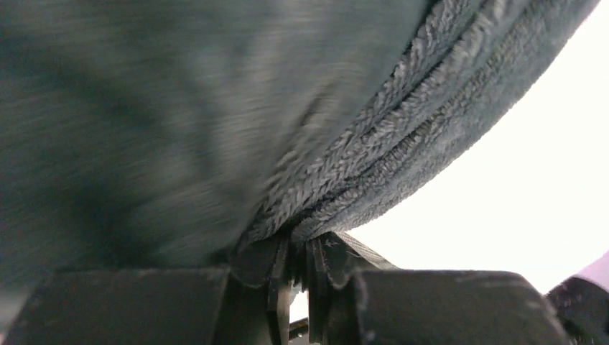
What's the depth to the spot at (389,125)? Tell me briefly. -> Around 9 cm.
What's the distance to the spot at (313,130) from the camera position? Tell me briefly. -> About 9 cm.
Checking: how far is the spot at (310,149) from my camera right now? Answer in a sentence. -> It's about 9 cm away.
